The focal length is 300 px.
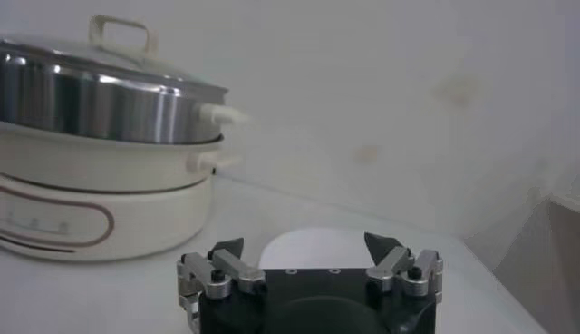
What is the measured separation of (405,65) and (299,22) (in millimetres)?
249

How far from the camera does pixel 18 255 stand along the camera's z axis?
1.095ft

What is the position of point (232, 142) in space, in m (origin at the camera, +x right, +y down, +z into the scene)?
(-0.147, -0.072, 0.736)

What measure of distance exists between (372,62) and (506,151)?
343mm

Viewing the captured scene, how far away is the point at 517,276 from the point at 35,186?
0.91m

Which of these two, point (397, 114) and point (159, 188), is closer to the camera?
point (159, 188)

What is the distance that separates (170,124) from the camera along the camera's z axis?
1.102 feet

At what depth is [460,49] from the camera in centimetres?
60.5

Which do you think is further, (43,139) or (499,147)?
(499,147)

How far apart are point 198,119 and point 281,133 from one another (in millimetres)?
356

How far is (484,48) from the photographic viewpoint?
597 mm

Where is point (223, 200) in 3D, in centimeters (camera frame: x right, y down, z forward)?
(-14.1, 5.6, 61.2)

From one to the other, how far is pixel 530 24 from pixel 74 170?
2.599 ft

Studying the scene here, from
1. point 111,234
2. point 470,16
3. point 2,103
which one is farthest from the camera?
point 470,16

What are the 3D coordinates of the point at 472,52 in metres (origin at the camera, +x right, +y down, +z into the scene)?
(0.367, -0.244, 0.602)

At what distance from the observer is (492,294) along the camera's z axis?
1.564ft

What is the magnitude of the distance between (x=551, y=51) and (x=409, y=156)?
12.99 inches

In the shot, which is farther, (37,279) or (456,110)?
(456,110)

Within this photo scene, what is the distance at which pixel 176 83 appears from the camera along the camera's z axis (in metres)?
0.33

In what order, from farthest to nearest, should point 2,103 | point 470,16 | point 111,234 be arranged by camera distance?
point 470,16
point 111,234
point 2,103

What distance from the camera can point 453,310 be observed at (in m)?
0.40

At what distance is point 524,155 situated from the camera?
24.75 inches

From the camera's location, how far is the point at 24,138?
286 mm
